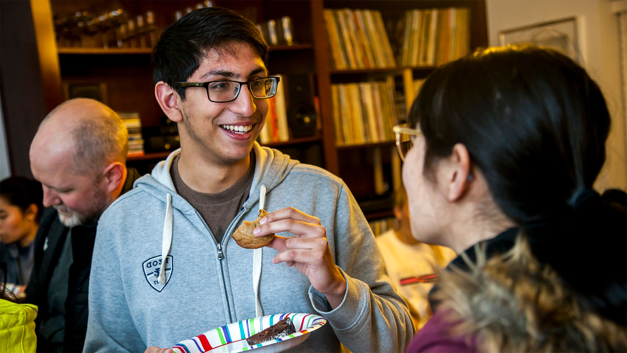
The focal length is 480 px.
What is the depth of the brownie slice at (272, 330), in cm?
114.7
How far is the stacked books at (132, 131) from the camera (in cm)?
272.3
